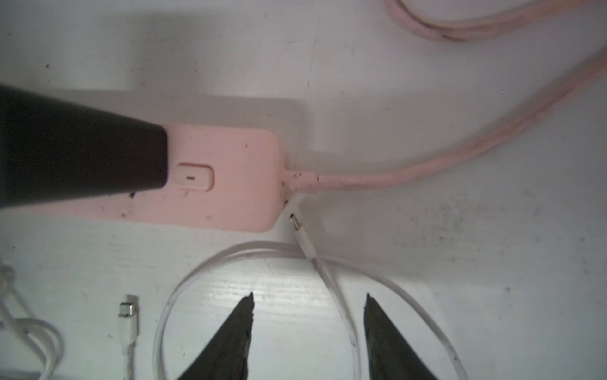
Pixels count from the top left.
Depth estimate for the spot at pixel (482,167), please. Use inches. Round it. 4 inches
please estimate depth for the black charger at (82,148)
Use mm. 60 millimeters
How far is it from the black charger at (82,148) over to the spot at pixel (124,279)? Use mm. 113 millimeters
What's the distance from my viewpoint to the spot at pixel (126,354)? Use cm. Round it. 14 centimeters
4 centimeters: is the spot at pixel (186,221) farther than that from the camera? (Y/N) Y
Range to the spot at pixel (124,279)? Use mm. 138 millimeters
